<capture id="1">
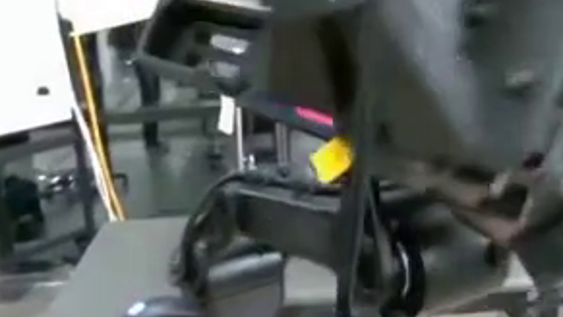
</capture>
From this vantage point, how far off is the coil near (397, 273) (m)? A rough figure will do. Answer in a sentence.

Seen from the camera, the coil near (397, 273) lies at a depth of 0.3m.

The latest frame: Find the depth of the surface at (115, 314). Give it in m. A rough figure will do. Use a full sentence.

The camera's distance to the surface at (115, 314) comes out to 1.0m.

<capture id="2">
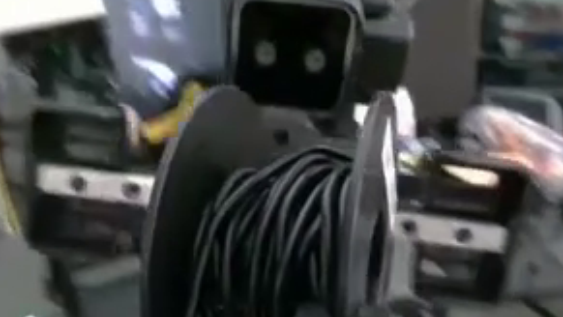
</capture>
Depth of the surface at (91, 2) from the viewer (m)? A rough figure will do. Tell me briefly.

The surface at (91, 2) sits 3.1m from the camera.

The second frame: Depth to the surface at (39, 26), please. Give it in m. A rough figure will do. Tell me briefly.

The surface at (39, 26) is at a depth of 3.1m.

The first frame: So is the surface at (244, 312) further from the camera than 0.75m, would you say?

Nope.

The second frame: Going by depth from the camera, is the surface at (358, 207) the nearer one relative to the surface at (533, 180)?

Yep.

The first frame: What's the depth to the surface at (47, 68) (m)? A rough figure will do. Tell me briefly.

The surface at (47, 68) appears at a camera distance of 2.9m.

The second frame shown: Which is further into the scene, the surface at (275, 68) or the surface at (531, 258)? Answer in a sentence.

Given the surface at (275, 68) and the surface at (531, 258), the farther one from the lens is the surface at (531, 258).

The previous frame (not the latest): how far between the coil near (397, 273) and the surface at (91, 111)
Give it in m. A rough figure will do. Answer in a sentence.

The coil near (397, 273) and the surface at (91, 111) sit about 2.7m from each other.

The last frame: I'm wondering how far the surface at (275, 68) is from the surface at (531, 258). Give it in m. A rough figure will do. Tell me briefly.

Straight-line distance, the surface at (531, 258) to the surface at (275, 68): 3.4m.

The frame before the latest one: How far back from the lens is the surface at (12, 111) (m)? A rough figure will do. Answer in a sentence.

Looking through the camera, the surface at (12, 111) is about 2.8m away.

